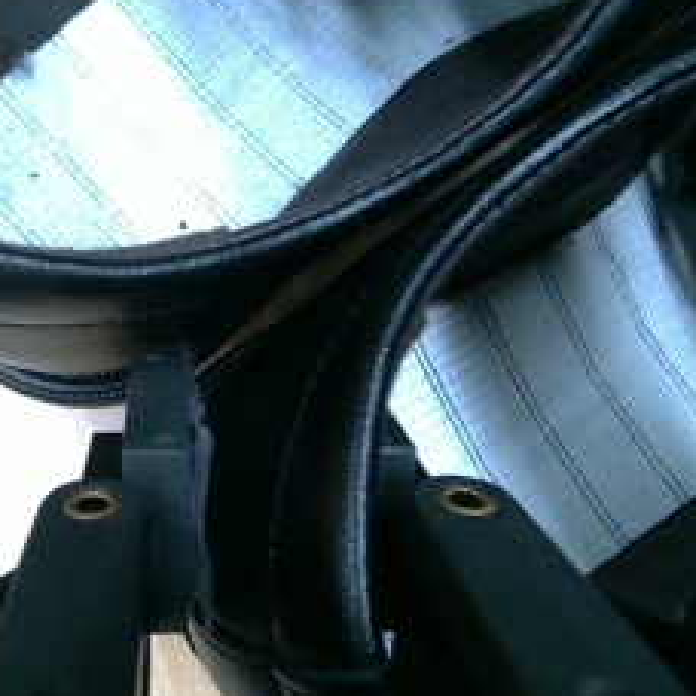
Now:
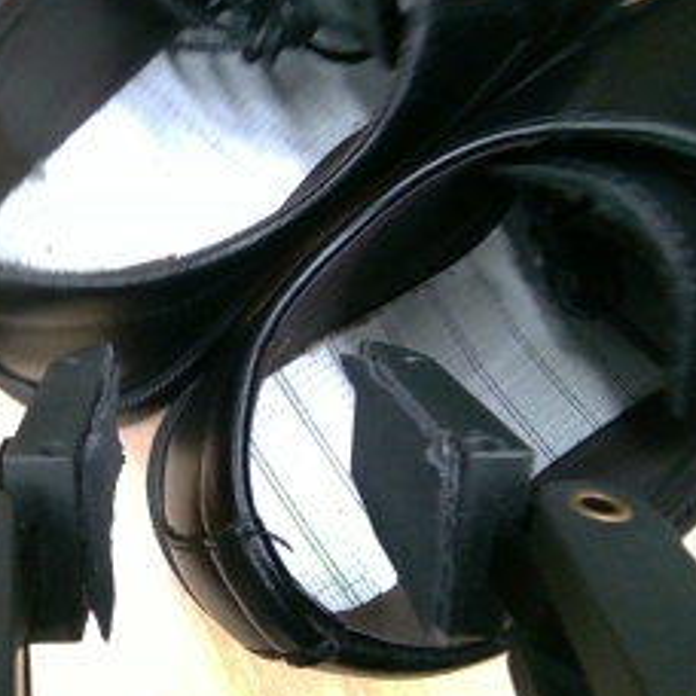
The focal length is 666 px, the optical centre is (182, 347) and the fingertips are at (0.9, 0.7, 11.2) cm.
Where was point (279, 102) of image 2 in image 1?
[351, 0]
